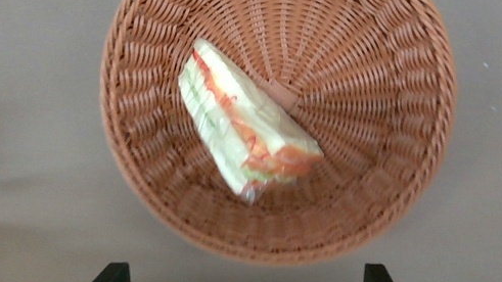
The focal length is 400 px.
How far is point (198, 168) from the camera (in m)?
0.388
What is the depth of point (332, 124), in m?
0.365
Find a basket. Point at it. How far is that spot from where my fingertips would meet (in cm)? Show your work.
Where the fingertips would meet: pixel (250, 269), depth ≈ 16.3 cm
Basket: pixel (378, 25), depth ≈ 34.2 cm
Forward = object depth - fingertip depth = 34.2 - 16.3 = 17.9 cm
Right of the fingertips ≈ 9.7 cm
Down from the fingertips ≈ -15.4 cm
Distance = √(forward² + right² + down²) = √(17.9² + 9.7² + (-15.4)²) = 25.5 cm
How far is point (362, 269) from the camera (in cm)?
42.4
